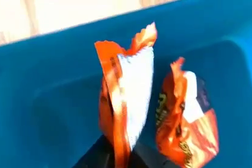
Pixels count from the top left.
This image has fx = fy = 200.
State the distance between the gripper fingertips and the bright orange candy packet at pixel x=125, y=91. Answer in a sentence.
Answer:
Measured from the fingertips, the bright orange candy packet at pixel x=125, y=91 is 4.0 cm away.
